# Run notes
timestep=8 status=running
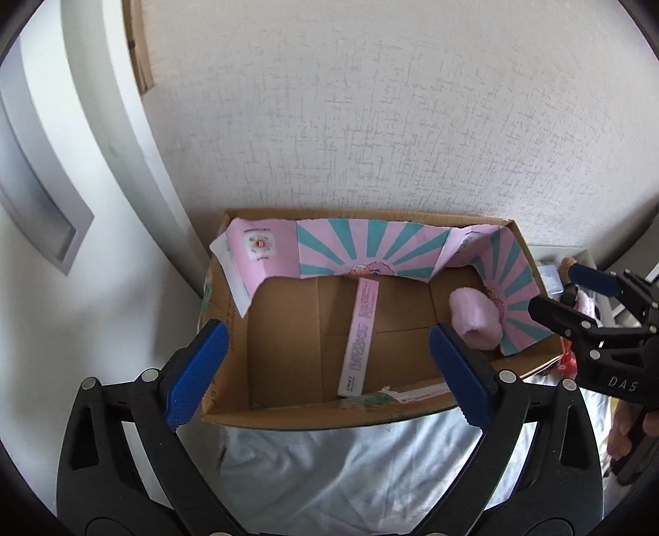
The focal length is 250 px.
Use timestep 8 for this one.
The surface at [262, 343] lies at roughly twenty-four centimetres from the camera.
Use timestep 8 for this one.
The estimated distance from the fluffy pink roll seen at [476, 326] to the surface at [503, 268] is eight centimetres.
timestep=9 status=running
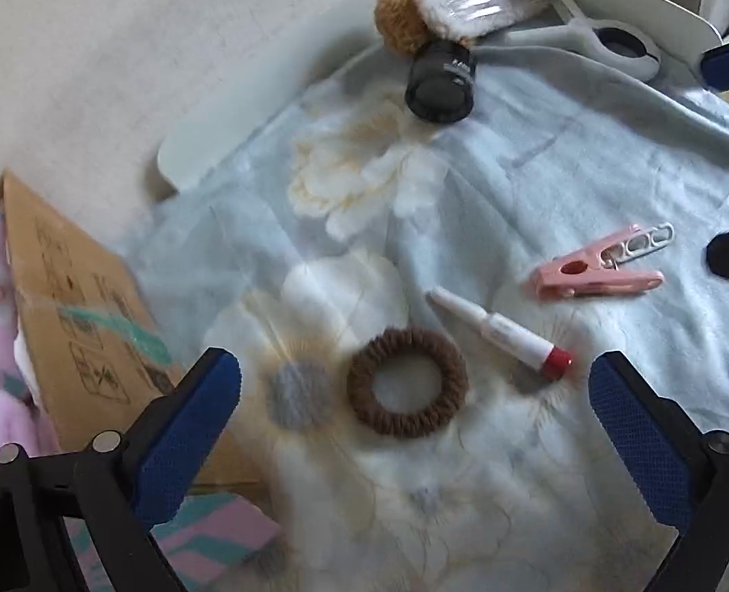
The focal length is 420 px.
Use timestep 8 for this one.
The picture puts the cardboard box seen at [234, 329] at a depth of twenty-two centimetres.
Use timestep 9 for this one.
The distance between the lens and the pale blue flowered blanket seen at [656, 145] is nineteen centimetres.
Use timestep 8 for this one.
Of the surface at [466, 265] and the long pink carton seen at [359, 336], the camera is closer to the long pink carton seen at [359, 336].
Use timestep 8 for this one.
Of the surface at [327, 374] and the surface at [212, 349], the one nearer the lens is the surface at [212, 349].
